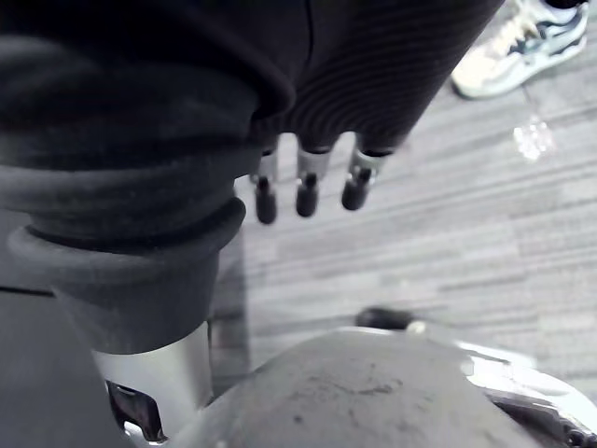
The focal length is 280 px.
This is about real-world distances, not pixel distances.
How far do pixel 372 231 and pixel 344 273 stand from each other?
0.346 feet

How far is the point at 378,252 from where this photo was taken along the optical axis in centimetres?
56.5

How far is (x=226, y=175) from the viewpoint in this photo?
0.063m

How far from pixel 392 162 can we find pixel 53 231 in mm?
607

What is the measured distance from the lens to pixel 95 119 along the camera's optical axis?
42 millimetres

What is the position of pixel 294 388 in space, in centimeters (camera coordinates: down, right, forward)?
(5.9, 0.1, 10.8)

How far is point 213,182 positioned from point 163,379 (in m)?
0.065

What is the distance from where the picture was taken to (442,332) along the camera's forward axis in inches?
19.68

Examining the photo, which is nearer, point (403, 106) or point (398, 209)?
point (403, 106)

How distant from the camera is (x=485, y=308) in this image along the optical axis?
482mm

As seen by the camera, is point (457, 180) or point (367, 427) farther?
point (457, 180)

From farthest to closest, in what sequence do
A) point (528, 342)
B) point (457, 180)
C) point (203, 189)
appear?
1. point (457, 180)
2. point (528, 342)
3. point (203, 189)

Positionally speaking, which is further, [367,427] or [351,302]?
[351,302]

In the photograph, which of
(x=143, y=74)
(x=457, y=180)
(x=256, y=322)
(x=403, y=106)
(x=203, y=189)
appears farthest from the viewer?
(x=256, y=322)

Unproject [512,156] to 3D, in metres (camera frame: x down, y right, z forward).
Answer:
(-0.140, 0.400, 0.508)

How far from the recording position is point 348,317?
1.851ft

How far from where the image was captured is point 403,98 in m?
0.079

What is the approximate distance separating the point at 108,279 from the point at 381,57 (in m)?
0.077

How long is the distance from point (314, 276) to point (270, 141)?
1.753 ft

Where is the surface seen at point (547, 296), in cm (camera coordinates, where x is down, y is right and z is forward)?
(10.1, 41.4, 45.2)

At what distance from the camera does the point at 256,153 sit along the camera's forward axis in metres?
0.070

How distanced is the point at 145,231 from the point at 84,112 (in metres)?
0.027

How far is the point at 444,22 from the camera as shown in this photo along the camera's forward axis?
0.057 meters
